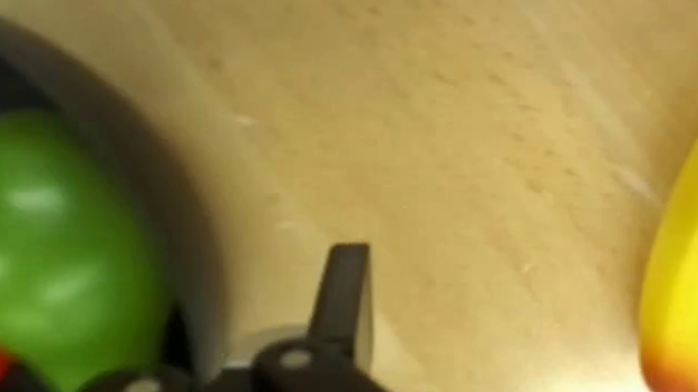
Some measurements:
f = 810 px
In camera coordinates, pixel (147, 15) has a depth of 24.5 cm.
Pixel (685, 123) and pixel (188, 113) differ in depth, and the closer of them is pixel (685, 123).
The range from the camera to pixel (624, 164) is 21.8 cm.
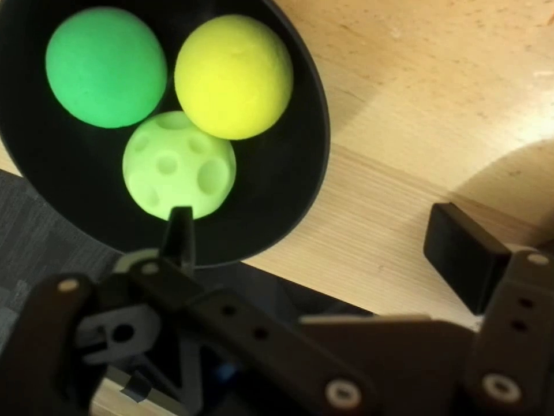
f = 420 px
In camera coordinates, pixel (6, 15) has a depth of 17.8 cm.
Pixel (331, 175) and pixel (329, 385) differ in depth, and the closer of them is pixel (329, 385).
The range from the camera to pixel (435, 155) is 25.8 cm.
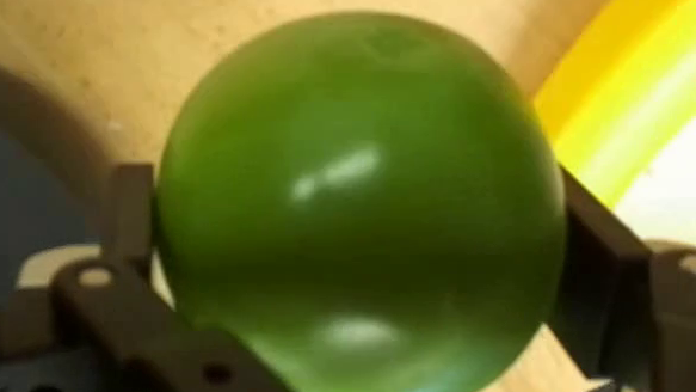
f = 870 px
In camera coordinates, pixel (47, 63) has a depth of 27.3 cm.
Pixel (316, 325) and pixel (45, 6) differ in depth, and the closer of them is pixel (316, 325).
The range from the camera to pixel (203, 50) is 26.8 cm.
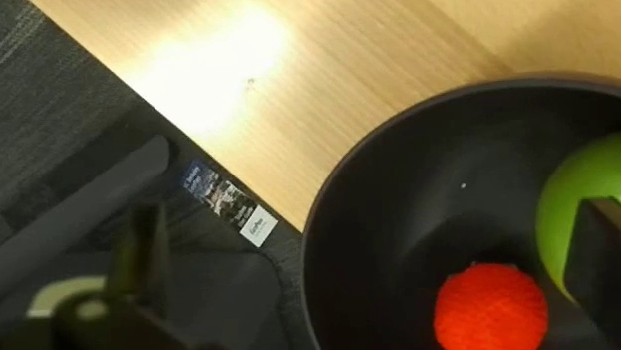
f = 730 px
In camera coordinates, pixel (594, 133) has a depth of 27.1 cm.
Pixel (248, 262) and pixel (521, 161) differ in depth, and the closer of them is pixel (521, 161).
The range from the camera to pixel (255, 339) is 137.6 cm.
